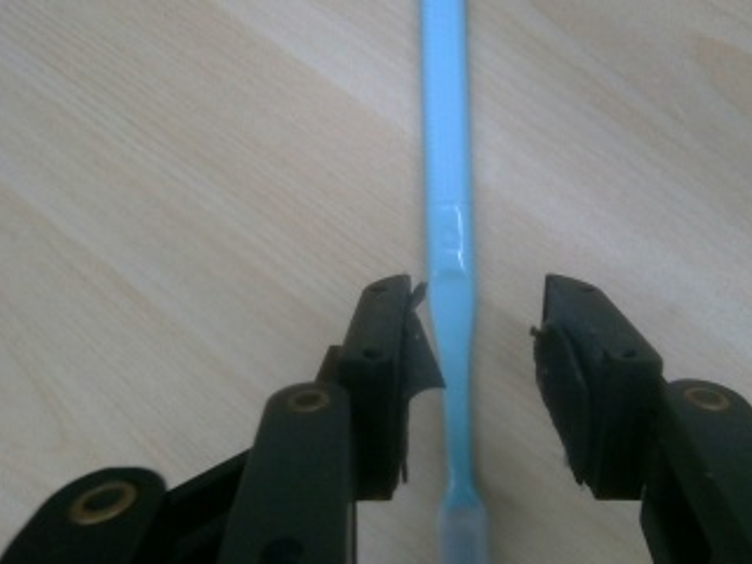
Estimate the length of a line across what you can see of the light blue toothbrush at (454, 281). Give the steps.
Real span ≈ 1.2 cm
Endpoints: (428, 283), (473, 281)
Span in the image = sqrt((473 - 428)^2 + (283 - 281)^2) = 45 px
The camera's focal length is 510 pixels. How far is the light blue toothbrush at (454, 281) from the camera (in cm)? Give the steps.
Distance from the camera = focal length * real span / span in the image = 510 * 1.2 / 45 = 13.6 cm
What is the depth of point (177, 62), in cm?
15.5
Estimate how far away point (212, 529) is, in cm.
6.3
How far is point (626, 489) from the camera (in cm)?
7.6
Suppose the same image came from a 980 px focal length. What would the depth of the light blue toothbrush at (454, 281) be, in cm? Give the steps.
Distance from the camera = focal length * real span / span in the image = 980 * 1.2 / 45 = 26.1 cm
